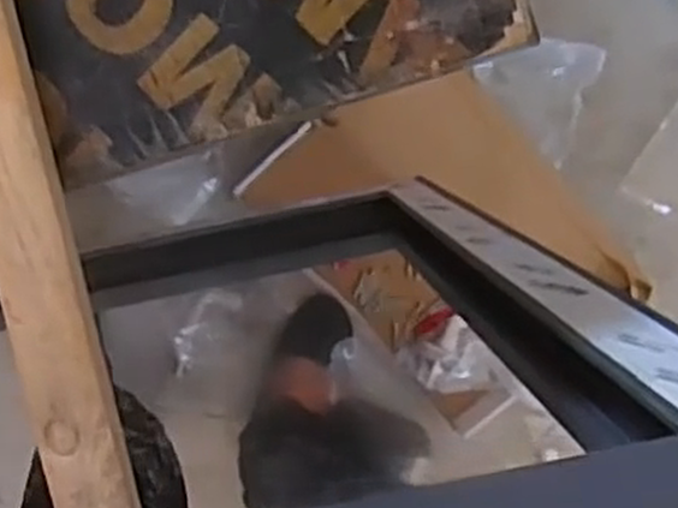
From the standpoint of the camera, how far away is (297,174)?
1.132 m

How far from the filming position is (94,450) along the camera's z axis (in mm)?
315

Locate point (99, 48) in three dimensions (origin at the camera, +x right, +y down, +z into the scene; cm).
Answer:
(-8.2, -7.0, 30.6)

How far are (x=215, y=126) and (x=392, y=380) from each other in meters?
0.911

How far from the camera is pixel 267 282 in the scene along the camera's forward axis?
1152 mm

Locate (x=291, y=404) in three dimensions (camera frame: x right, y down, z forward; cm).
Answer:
(-6.1, 17.5, 111.9)

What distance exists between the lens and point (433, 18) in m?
0.318

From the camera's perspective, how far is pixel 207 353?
45.20 inches

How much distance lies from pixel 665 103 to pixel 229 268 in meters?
0.609

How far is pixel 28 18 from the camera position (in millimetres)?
302

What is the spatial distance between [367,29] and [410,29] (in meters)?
0.015

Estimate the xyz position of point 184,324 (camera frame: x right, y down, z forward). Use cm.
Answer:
(-19.2, 8.5, 113.7)

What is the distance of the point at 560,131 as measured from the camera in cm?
114.7

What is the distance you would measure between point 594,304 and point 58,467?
275 millimetres

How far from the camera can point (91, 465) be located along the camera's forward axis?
315 mm

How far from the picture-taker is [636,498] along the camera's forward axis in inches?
12.41

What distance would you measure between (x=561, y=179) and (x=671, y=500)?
87.8cm
